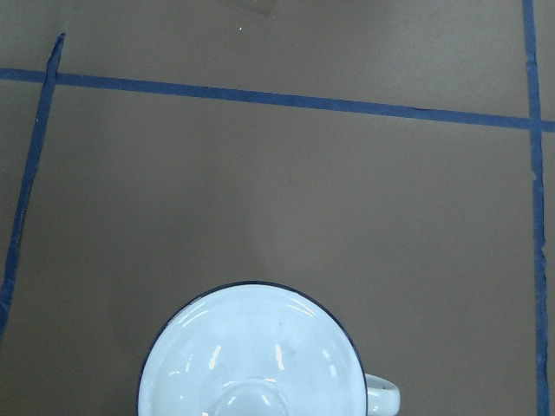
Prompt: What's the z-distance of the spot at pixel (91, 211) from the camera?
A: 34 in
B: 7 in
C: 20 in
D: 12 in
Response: D

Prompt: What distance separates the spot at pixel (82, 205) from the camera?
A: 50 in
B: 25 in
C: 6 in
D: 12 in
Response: D

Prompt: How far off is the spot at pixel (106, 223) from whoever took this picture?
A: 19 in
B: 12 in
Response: B

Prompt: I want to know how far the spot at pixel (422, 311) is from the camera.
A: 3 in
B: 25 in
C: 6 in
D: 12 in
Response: D

